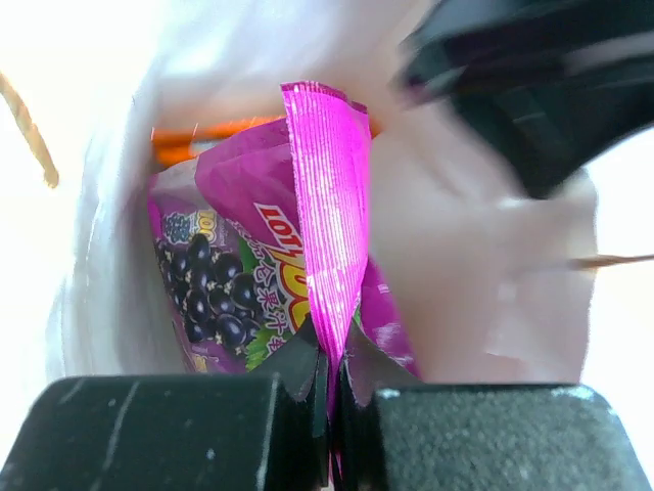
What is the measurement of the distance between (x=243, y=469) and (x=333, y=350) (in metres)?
0.065

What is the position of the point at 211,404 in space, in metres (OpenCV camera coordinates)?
(-0.010, 0.013, 0.033)

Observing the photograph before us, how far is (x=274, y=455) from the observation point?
3.7 cm

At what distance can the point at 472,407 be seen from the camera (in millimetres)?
33

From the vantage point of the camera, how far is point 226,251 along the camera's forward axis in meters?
0.181

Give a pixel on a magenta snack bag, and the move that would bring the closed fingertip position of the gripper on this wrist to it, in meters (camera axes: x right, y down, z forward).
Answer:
[327, 205], offset (-0.001, -0.030, -0.045)

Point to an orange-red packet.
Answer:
(195, 138)

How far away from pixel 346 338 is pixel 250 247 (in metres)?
0.083

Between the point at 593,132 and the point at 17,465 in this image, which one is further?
the point at 593,132

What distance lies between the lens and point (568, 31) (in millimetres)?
84

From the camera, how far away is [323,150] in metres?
0.105

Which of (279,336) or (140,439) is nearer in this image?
(140,439)

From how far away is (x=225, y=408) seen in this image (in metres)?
0.033

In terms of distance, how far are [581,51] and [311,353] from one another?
0.294ft

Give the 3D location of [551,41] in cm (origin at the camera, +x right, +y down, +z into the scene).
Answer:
(4.7, -4.6, 8.7)

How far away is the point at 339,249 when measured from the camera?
0.344 feet

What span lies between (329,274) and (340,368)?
0.083 feet

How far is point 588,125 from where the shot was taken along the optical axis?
0.395 feet

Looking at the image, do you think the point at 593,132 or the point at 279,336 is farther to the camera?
the point at 279,336
